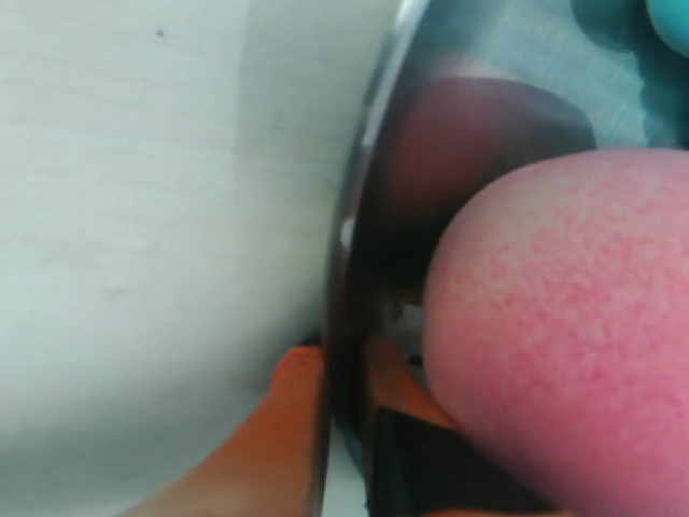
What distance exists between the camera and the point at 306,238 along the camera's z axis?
4.67 inches

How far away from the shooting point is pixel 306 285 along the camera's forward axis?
0.402ft

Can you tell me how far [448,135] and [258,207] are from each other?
0.044 metres

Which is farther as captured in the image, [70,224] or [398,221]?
[398,221]

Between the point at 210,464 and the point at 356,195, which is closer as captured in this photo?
the point at 210,464

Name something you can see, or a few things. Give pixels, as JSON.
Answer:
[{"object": "peach ball", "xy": [560, 323]}]

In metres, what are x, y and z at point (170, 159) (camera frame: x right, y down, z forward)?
(-0.032, -0.014, 0.099)

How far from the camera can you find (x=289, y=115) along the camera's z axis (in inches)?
4.23

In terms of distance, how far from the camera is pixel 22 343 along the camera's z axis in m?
0.097

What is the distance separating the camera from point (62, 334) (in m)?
0.100

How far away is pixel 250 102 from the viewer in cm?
10.3

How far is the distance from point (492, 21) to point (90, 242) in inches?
3.58

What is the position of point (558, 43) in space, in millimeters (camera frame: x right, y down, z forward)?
(48, -42, 118)

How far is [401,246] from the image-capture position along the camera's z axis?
0.120 meters

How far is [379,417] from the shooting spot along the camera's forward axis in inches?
3.27

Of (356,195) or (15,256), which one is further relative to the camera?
(356,195)

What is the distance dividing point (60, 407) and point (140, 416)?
0.016 meters

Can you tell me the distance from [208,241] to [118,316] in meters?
0.022
